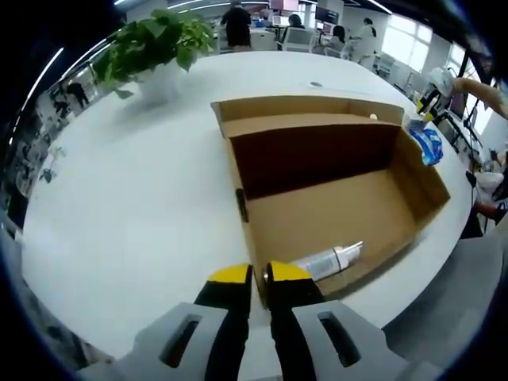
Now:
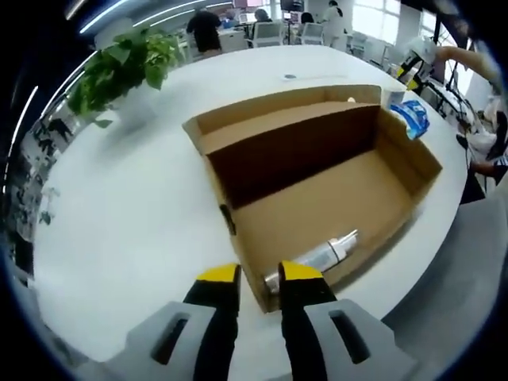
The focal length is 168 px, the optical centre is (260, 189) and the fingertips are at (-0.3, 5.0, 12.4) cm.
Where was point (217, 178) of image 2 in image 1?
[236, 163]
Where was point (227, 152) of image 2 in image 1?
[250, 139]
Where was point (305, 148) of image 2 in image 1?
[324, 152]
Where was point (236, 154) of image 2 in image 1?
[259, 143]
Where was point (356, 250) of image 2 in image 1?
[358, 262]
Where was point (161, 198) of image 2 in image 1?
[174, 176]
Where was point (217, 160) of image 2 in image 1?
[238, 147]
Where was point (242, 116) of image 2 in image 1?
[267, 110]
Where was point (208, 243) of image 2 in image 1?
[218, 230]
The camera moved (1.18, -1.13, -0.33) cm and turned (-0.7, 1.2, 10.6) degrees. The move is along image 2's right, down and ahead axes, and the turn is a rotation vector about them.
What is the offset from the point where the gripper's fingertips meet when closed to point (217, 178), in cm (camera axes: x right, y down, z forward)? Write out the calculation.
Match in image 1: (236, 163)
Lens distortion: small
Without the rotation = (236, 163) rotated by (0.7, -1.2, -10.6) degrees = (228, 166)
Parallax in y = 166 - 178 = -12 px
Pixels from centre = 166 - 189 = -23 px
Depth = (focal length * move down - pixels from centre * move ahead) / parallax = (168 * (-1.13) - (-23) * (-0.33)) / (-12) = (-189.84 - 7.59) / (-12) = -197.43 / (-12) = 16.5 cm
Right of the camera = (x - centre x) * depth / focal length = (217 - 260) * 16.5 / 168 = -4.2 cm
Down from the camera = (y - centre y) * depth / focal length = (178 - 189) * 16.5 / 168 = -1.1 cm
From the fingertips = (right, down, depth) - fingertips = (-4.2, -1.1, 16.5) - (-0.3, 5.0, 12.4) = (-3.9, -6.1, 4.1) cm
Between the fingers? no
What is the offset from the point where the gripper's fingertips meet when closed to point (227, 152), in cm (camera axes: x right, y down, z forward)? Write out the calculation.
Match in image 1: (250, 139)
Lens distortion: small
Without the rotation = (250, 139) rotated by (0.7, -1.2, -10.6) degrees = (237, 140)
Parallax in y = 140 - 152 = -12 px
Pixels from centre = 140 - 189 = -49 px
Depth = (focal length * move down - pixels from centre * move ahead) / parallax = (168 * (-1.13) - (-49) * (-0.33)) / (-12) = (-189.84 - 16.17) / (-12) = -206.01 / (-12) = 17.2 cm
Right of the camera ~ -3.5 cm
Down from the camera ~ -3.9 cm
From the fingertips = (right, down, depth) - fingertips = (-3.5, -3.9, 17.2) - (-0.3, 5.0, 12.4) = (-3.2, -8.9, 4.8) cm
Between the fingers? no
